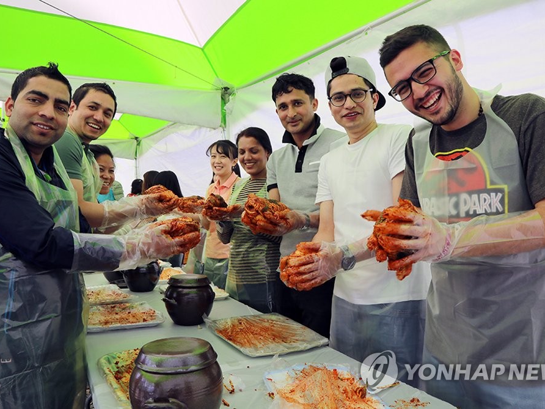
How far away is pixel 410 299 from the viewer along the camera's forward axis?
84.0 inches

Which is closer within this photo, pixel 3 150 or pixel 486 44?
pixel 3 150

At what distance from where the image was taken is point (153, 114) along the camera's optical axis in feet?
17.1

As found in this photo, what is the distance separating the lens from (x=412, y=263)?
1413mm

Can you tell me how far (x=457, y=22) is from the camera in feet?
8.11

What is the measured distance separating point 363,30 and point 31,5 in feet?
11.5

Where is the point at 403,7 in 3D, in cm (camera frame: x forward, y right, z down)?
(273, 92, -138)

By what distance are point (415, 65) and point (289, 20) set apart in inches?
88.9

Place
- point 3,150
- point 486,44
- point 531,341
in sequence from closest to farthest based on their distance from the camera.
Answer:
point 531,341 < point 3,150 < point 486,44

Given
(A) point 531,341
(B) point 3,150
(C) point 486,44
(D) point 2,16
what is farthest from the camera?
(D) point 2,16

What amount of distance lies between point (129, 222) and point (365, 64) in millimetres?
2058

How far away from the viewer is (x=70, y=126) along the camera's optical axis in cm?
314

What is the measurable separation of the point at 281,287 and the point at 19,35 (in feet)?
12.9

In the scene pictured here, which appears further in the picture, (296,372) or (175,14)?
(175,14)

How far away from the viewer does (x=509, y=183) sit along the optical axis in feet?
4.85

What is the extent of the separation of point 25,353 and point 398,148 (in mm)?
2022

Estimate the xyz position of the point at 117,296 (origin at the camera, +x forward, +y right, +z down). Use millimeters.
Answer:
(3008, -1184, 705)

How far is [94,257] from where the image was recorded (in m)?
1.72

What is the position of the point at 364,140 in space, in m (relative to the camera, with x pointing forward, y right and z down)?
(2.34, 0.55, -0.38)

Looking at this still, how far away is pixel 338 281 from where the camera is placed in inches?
92.6

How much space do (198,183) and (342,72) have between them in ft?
16.4

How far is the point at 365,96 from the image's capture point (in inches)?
92.3

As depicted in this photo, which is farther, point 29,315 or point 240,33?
point 240,33
